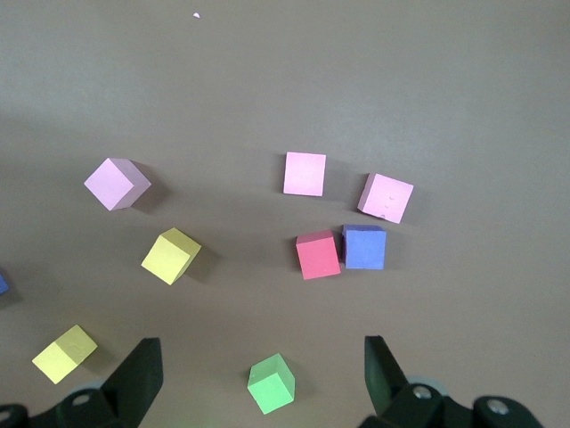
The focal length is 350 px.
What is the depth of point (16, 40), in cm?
57.8
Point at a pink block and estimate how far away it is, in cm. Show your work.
Location: (385, 198)
Opposite edges: (378, 217), (391, 178)
Apparent span = sqrt((391 - 378)**2 + (217 - 178)**2) = 41 px
True span ~ 6.1 cm
Distance from the camera = focal length * true span / apparent span = 350 * 6.1 / 41 = 52.1 cm
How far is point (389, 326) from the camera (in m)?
0.609
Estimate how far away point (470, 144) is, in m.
0.552
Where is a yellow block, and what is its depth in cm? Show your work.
Location: (173, 251)
Opposite edges: (157, 275), (184, 235)
Apparent span = sqrt((184 - 157)**2 + (275 - 235)**2) = 48 px
True span ~ 8.0 cm
Distance from the camera = focal length * true span / apparent span = 350 * 8.0 / 48 = 58.3 cm
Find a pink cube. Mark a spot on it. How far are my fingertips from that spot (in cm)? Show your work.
Where the fingertips would meet: at (264, 341), depth ~ 16.4 cm
Pink cube: at (315, 247), depth ~ 53.8 cm
Ahead = object depth - fingertip depth = 53.8 - 16.4 = 37.4 cm
Right of the fingertips ~ 5.5 cm
Down from the fingertips ~ -1.0 cm
Total distance = sqrt(ahead**2 + right**2 + down**2) = sqrt(37.4**2 + 5.5**2 + (-1.0)**2) = 37.8 cm
